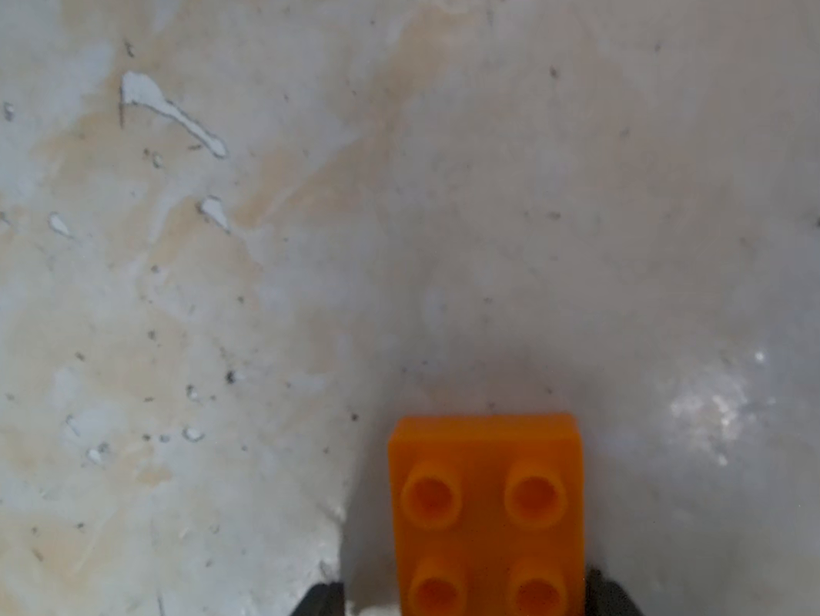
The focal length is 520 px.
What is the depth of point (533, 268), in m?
0.086
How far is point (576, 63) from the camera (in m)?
0.079
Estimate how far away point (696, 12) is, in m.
0.076
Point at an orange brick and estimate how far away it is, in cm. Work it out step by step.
Position in the image: (483, 477)
Edges: (401, 605), (583, 602)
Span in the image = √((583 − 401)² + (605 − 602)²) = 182 px
Actual span ≈ 2.9 cm
Depth = focal length × actual span ÷ span in the image = 520 × 2.9 ÷ 182 = 8.3 cm
